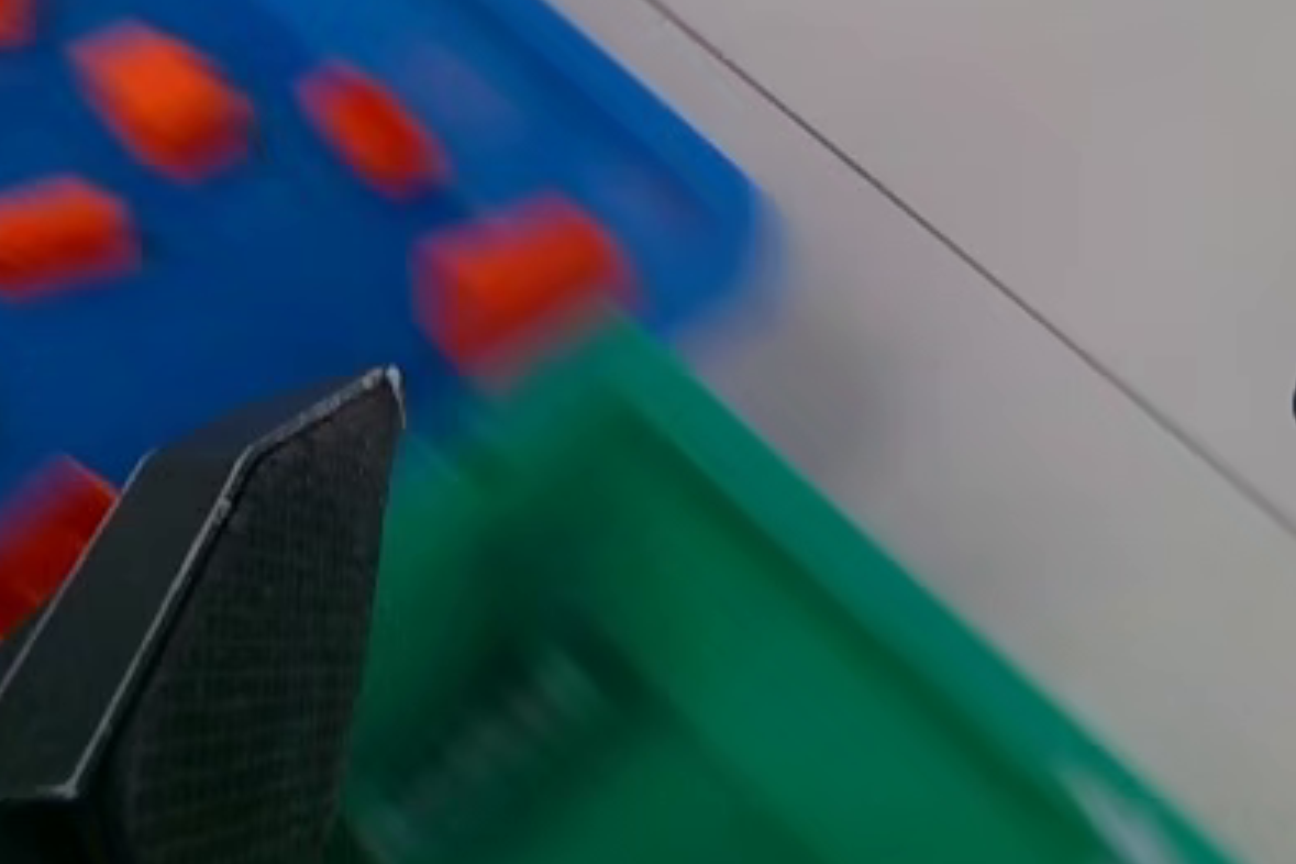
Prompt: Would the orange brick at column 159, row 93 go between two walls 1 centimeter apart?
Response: no

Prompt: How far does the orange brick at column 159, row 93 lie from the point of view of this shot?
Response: The depth of the orange brick at column 159, row 93 is 29.9 centimeters.

